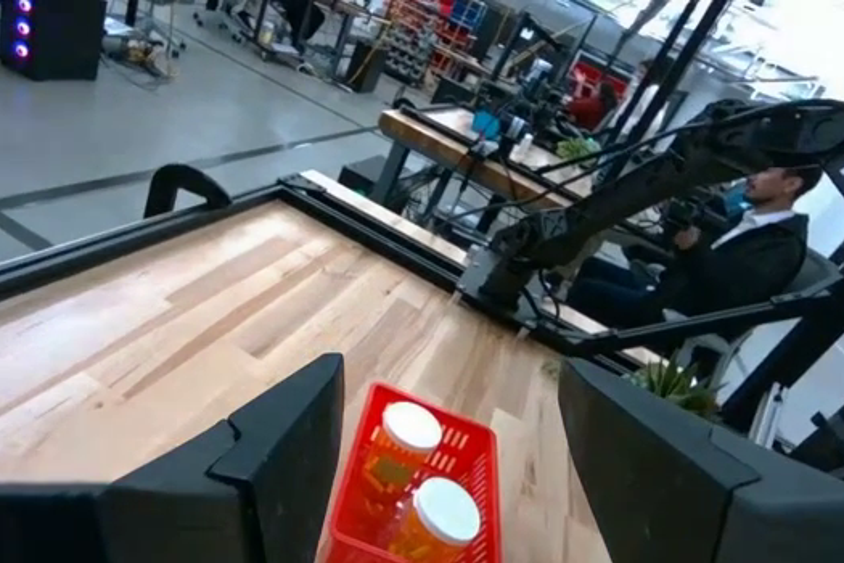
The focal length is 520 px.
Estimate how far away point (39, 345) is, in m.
0.397
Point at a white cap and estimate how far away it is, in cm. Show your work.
Location: (442, 501)
Edge pixels: (421, 485), (475, 538)
Apparent size = √((475 - 421)² + (538 - 485)²) = 76 px
Physical size ≈ 4.5 cm
Distance = focal length × physical size / apparent size = 520 × 4.5 / 76 = 30.8 cm
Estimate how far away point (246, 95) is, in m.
4.328
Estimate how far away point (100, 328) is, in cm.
43.6
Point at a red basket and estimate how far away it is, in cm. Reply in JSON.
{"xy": [463, 459], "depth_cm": 43.8}
